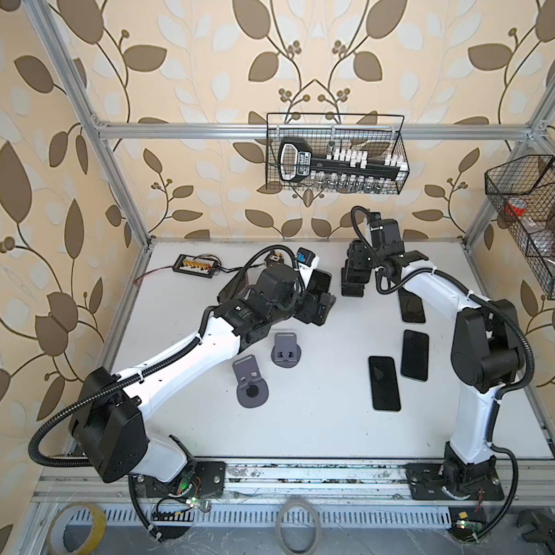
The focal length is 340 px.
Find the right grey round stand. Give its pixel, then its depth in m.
(286, 353), 0.902 m
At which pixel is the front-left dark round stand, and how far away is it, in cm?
(252, 390), 87.6 cm
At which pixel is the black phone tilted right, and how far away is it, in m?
(414, 353), 0.931 m
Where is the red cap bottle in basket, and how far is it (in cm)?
(513, 205), 88.0 cm
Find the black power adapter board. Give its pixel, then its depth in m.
(205, 265), 1.135 m
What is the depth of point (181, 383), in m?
0.48
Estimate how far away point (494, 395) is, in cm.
56.2
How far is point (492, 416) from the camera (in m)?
0.58
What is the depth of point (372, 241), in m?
0.80
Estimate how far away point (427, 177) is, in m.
1.06
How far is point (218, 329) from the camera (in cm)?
54.4
